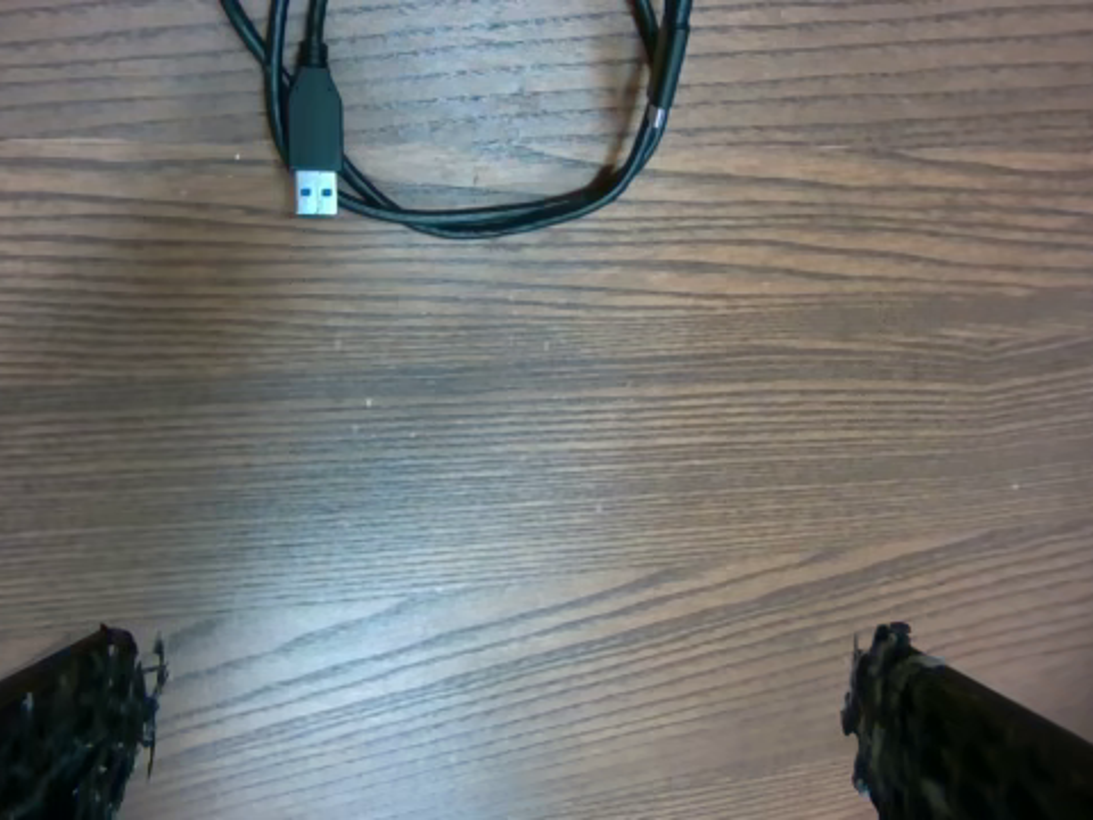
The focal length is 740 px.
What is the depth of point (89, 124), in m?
0.214
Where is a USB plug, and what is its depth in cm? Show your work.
Location: (313, 110)
Opposite edges: (315, 64), (315, 215)
Apparent size = 215 - 64 = 151 px
Actual size ~ 4.2 cm
Depth = focal length * actual size / apparent size = 740 * 4.2 / 151 = 20.6 cm
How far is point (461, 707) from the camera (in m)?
0.308
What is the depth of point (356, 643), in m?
0.288
